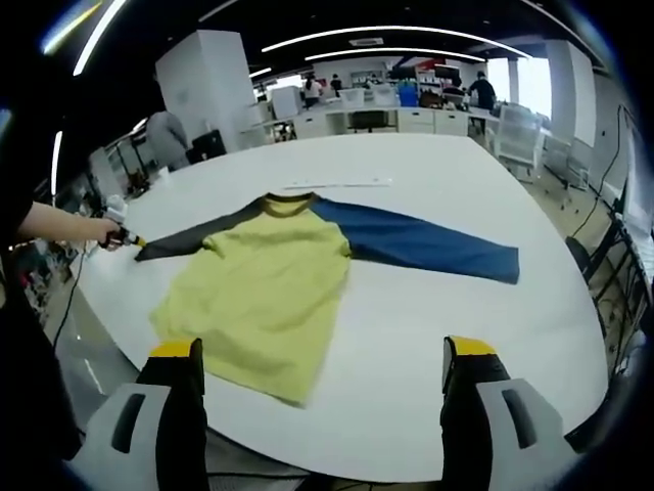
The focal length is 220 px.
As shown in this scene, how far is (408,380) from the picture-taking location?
0.19 metres

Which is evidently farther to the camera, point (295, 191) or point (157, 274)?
point (295, 191)

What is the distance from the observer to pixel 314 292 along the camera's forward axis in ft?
0.99

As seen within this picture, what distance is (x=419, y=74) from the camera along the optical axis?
403.9 centimetres

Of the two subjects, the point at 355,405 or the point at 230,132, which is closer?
the point at 355,405

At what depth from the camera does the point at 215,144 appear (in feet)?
7.82

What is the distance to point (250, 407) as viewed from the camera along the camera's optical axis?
0.19 metres

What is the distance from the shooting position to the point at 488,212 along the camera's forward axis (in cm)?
36.8

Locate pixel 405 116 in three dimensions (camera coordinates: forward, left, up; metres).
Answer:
(1.856, -0.861, 1.359)

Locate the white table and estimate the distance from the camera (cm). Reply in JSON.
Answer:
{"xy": [409, 338], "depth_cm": 22.8}

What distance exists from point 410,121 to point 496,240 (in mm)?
2125

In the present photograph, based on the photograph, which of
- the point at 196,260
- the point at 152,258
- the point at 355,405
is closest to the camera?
the point at 355,405

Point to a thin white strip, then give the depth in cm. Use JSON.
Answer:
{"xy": [337, 184], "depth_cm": 56.2}

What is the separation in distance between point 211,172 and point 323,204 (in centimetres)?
83.3

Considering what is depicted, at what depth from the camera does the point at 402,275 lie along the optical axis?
0.30m

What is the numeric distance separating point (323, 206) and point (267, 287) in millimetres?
225

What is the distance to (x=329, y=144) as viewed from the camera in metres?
0.89

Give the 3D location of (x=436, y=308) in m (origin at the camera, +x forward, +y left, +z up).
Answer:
(0.248, -0.149, -0.082)

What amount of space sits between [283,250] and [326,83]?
7277 mm
